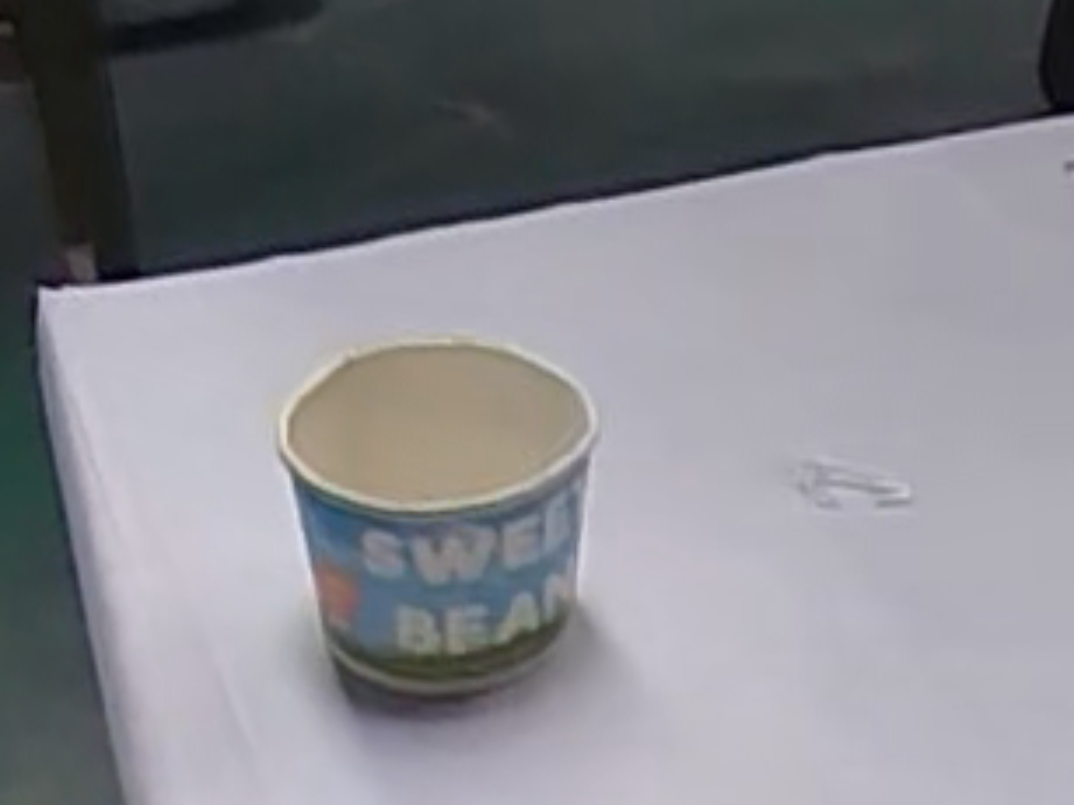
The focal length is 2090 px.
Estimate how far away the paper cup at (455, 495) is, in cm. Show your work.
Edges: (437, 340), (437, 699)
Physical span ≈ 11.2 cm
Apparent span = 699 − 340 = 359 px
Distance from the camera = focal length × physical span ÷ apparent span = 2090 × 11.2 ÷ 359 = 65.2 cm
